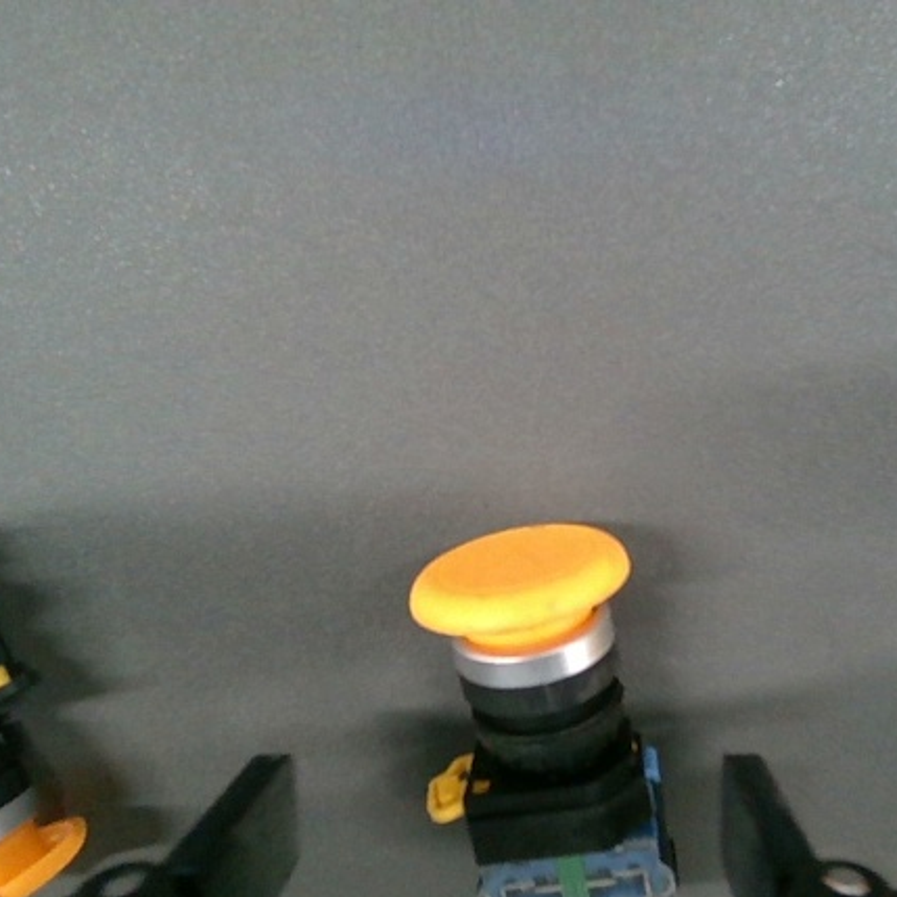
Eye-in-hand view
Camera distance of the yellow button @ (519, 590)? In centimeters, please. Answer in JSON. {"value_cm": 14.0}
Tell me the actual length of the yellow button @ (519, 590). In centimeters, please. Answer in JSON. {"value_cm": 3.9}
